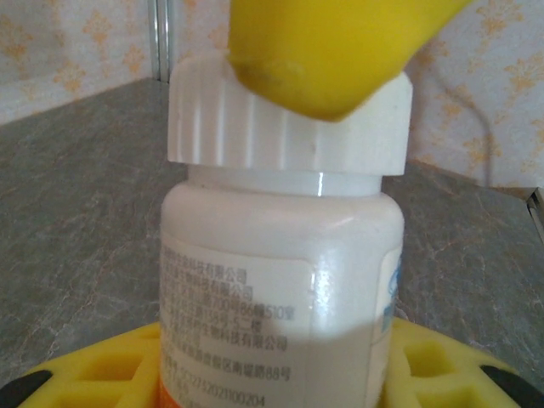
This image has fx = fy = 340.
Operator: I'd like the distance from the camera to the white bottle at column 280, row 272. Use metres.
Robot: 0.050
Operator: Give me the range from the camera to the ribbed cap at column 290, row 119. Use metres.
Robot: 0.050
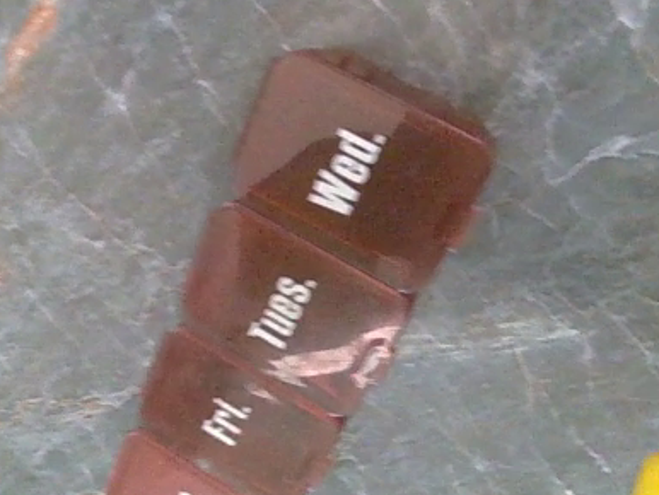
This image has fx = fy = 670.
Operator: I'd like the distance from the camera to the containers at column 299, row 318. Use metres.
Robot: 0.121
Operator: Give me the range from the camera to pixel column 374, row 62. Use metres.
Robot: 0.123
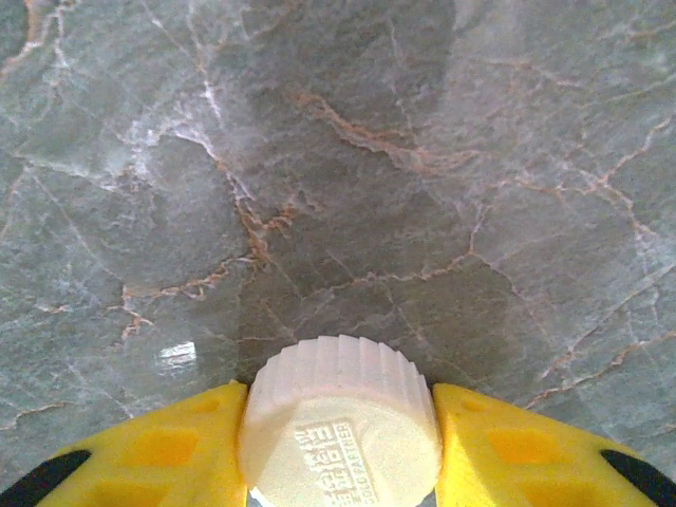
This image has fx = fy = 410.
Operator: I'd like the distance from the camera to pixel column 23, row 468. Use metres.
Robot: 0.105
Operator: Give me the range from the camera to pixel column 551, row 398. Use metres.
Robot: 0.092
